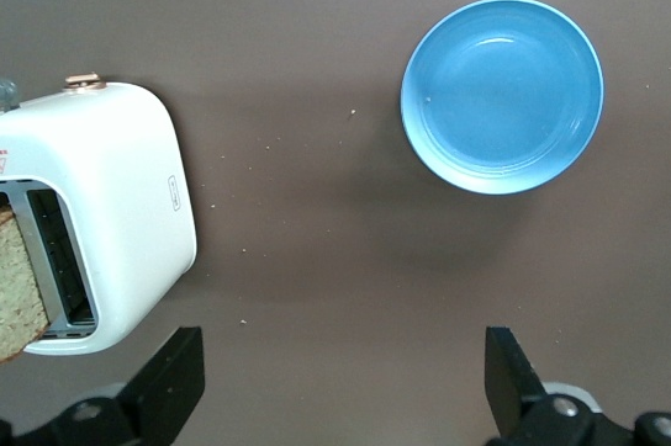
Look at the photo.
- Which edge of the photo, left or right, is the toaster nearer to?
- left
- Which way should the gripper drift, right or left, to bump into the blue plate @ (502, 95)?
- right
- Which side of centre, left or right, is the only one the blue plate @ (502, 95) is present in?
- right
